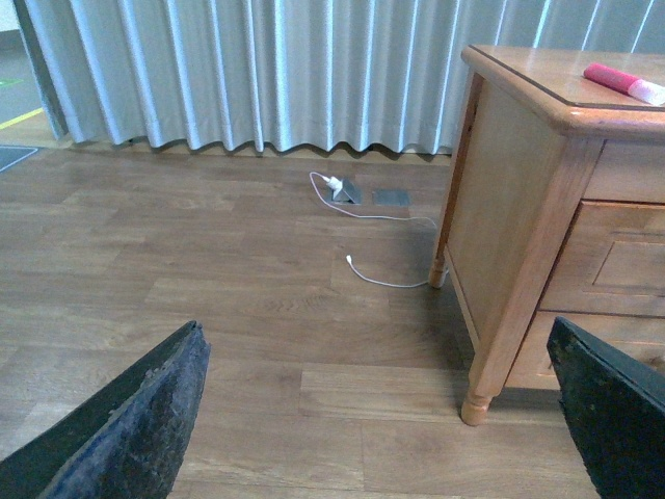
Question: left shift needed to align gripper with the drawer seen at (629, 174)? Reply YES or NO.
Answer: NO

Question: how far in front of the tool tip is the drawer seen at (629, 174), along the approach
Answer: 31.9 cm

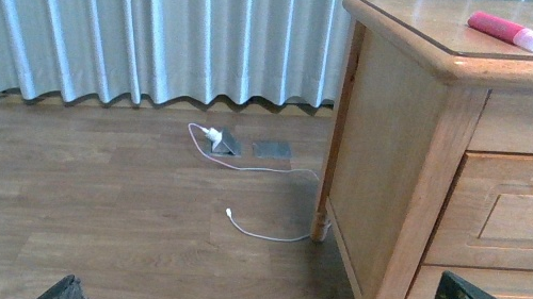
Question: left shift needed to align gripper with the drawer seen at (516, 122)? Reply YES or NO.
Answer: NO

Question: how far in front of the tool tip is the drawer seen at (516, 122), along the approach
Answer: 31.8 cm

